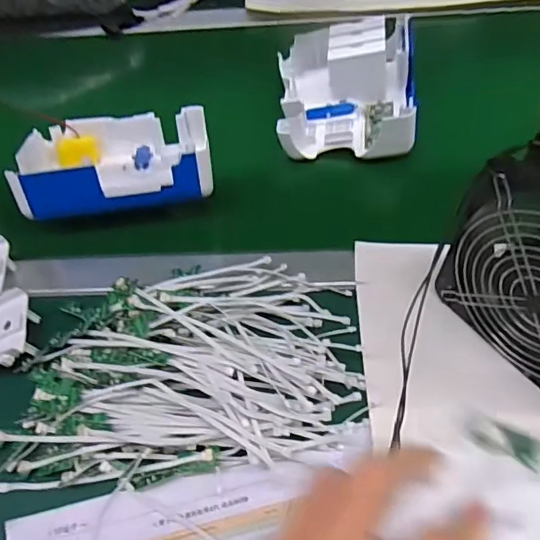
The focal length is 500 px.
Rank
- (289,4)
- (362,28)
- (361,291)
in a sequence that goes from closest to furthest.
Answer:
(361,291) < (362,28) < (289,4)

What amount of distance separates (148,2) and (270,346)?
57.0cm

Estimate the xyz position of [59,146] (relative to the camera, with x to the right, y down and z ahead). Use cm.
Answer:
(-22.5, -12.6, 55.2)

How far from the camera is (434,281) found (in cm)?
44.4

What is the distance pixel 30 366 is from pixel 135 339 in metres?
0.10

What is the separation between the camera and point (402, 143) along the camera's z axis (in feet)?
1.76

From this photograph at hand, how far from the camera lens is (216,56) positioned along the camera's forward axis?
805 mm

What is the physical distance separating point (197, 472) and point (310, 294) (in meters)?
0.18

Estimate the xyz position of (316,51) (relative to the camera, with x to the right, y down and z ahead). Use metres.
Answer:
(0.051, -0.243, 0.635)

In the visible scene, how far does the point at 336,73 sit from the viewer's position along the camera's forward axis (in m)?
0.59

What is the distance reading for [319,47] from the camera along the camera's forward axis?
0.63m

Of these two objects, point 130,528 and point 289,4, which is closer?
point 130,528

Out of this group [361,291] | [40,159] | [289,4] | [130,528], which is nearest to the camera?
[130,528]

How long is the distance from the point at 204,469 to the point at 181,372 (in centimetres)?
7.5

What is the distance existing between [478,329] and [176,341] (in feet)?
0.80

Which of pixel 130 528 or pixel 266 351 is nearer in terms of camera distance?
pixel 130 528

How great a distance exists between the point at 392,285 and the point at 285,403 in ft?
0.50

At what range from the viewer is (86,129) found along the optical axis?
56.6 centimetres

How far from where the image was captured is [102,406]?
363mm

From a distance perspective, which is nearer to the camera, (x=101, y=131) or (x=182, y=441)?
(x=182, y=441)

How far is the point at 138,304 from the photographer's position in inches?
16.08

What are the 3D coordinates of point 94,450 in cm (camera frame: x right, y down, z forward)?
(-13.0, 13.4, 34.9)

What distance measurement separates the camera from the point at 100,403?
1.193ft
